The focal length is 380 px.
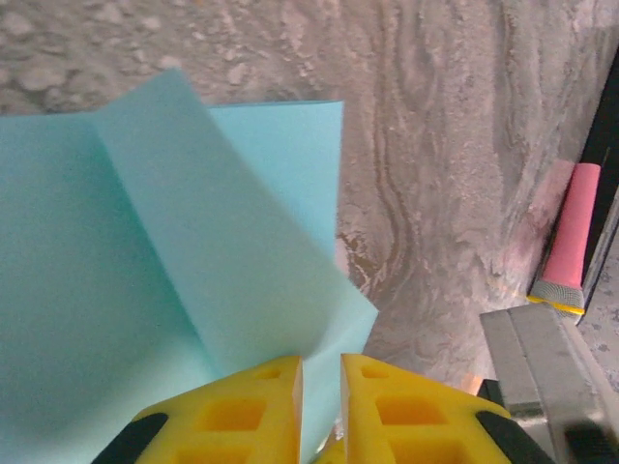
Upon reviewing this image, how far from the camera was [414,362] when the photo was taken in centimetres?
22.2

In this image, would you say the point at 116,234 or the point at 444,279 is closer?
the point at 116,234

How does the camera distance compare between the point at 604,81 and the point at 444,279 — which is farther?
the point at 604,81

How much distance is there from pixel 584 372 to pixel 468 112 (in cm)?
12.3

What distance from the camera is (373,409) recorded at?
6.4 cm

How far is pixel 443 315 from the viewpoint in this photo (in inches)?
9.27

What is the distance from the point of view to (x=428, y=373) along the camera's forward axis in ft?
0.81

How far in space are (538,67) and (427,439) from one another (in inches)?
9.89

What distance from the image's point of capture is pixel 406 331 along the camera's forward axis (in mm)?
200

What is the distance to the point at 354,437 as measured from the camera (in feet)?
0.20

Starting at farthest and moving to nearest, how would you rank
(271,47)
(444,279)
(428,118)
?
(444,279), (428,118), (271,47)

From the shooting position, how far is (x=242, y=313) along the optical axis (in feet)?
0.32

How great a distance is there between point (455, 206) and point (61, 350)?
0.18m

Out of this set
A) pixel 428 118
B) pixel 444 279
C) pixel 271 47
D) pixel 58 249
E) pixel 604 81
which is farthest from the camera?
pixel 604 81

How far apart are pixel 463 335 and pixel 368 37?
0.770ft

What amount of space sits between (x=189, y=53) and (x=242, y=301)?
58mm

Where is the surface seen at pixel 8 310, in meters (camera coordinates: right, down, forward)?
(-0.055, 0.014, 0.067)

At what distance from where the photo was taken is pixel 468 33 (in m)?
0.16

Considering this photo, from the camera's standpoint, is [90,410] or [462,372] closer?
[90,410]

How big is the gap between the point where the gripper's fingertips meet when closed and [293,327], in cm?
1.7

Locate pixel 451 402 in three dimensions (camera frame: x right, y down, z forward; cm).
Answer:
(2.4, 3.0, 6.5)

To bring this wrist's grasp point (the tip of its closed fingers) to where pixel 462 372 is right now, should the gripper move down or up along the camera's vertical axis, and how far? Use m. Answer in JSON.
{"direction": "down", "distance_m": 0.080}

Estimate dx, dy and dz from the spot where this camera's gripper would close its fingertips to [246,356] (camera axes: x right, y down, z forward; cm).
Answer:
(-1.9, -0.2, 0.8)

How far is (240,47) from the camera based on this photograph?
0.280 feet

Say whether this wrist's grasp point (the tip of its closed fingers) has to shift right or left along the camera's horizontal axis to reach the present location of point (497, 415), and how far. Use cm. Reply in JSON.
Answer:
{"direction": "right", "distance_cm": 2.9}

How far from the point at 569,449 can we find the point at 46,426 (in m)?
0.12

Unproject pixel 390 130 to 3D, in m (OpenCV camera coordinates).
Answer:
(0.027, -0.037, 0.137)
